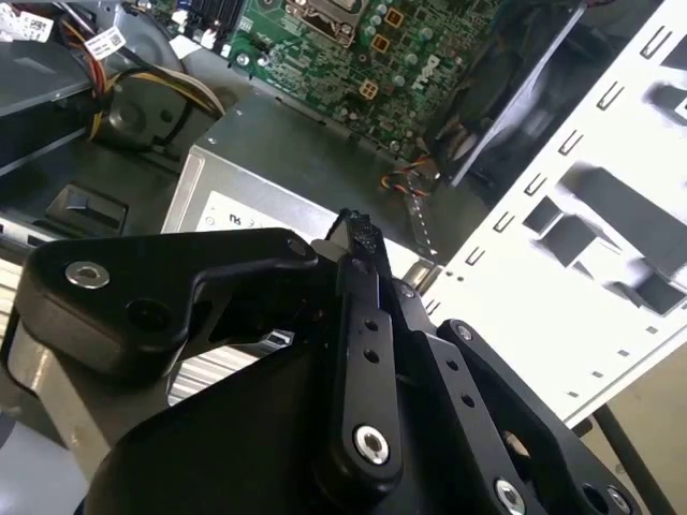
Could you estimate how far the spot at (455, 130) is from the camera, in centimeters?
around 24.0 centimeters
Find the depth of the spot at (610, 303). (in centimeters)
around 44.3 centimeters
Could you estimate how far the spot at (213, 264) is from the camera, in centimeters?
around 8.8 centimeters
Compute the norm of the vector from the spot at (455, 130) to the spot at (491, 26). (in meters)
around 0.117 meters
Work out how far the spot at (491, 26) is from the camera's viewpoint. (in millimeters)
around 299 millimeters
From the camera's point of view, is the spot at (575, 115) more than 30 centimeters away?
no
